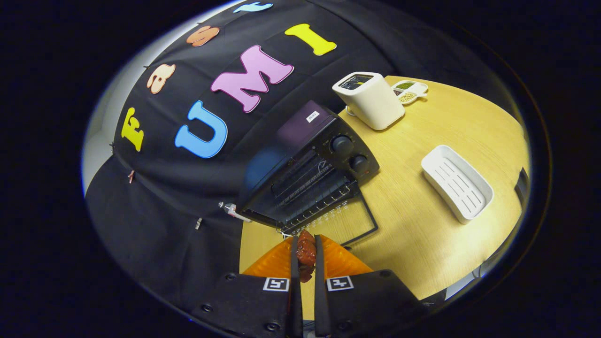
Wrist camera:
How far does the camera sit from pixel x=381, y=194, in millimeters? Estimated at 300mm.
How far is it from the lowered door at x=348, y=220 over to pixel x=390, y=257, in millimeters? They're about 135mm apart.
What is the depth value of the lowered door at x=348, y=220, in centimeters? Maybe 31.5cm.
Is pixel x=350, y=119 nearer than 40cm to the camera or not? No
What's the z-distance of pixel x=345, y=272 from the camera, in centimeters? 7.5cm or so.
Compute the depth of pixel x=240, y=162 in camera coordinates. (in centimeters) I'd say 81.9cm.
